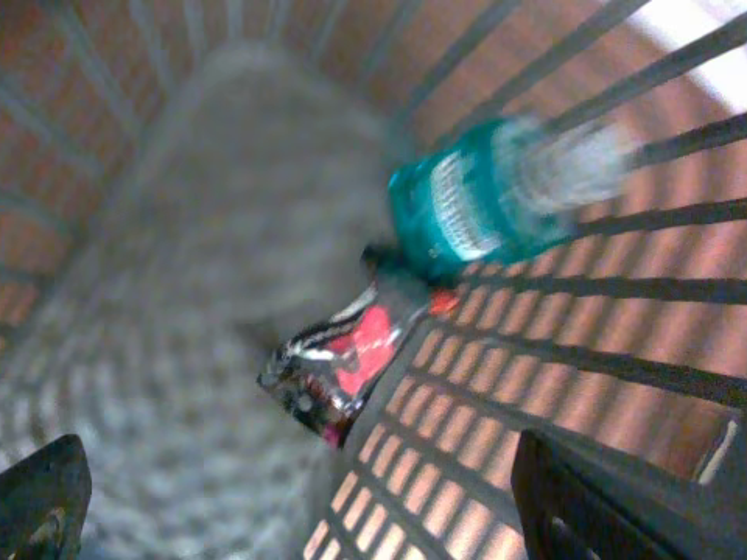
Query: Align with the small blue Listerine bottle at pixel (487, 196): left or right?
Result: right
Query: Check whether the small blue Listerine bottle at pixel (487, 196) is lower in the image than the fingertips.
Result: no
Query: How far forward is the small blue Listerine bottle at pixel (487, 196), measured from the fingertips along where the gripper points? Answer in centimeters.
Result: ~16.1 cm
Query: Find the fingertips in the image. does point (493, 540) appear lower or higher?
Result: lower
